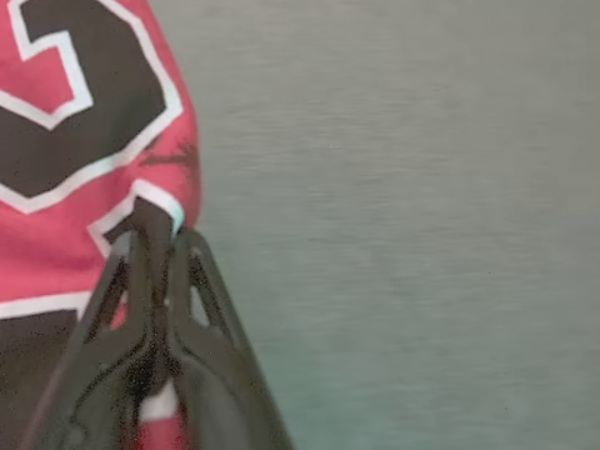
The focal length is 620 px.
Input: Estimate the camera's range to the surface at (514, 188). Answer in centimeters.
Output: I'd say 22.9 cm.
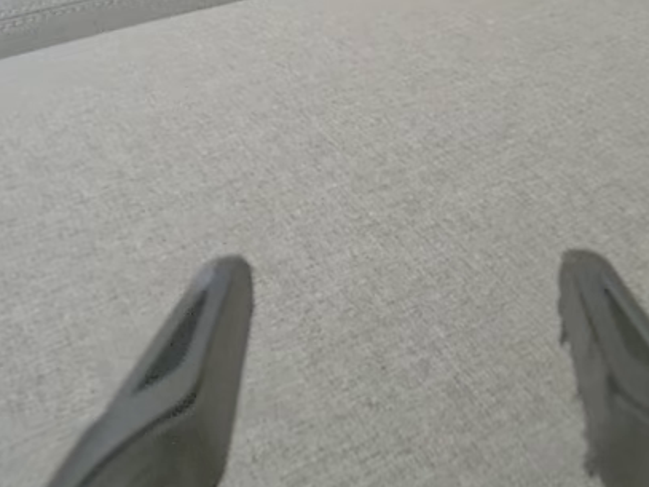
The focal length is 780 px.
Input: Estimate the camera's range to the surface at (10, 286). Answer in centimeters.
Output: I'd say 23.1 cm.
